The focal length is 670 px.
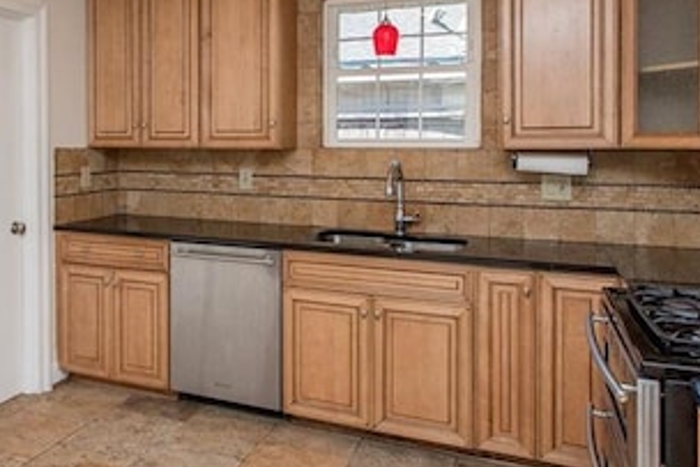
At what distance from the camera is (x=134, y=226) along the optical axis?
3.54m

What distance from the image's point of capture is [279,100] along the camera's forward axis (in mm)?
3423

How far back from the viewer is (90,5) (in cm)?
360

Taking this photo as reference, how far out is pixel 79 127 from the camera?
11.9 feet

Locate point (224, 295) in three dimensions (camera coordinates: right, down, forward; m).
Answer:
(-0.64, 0.30, 3.28)

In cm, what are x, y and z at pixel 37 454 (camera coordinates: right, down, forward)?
(-137, 97, 280)

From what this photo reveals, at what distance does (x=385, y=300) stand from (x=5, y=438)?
1.85 m

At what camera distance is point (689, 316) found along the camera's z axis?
1991mm

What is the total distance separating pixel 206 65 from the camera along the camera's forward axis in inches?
136

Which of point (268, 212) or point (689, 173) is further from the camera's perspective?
point (268, 212)

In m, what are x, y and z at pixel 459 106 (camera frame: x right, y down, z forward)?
(0.53, -0.66, 3.53)

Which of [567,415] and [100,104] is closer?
[567,415]

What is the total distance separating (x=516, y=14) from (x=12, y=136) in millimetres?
2524

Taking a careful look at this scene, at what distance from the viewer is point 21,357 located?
343cm

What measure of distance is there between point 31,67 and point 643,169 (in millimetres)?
3003

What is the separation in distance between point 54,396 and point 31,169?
48.6 inches

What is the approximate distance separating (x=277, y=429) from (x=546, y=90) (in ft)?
6.43

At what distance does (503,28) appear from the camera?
3.06m

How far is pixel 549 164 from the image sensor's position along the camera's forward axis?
3.23 metres

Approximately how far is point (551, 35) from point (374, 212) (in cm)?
123

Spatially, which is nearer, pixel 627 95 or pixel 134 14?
pixel 627 95
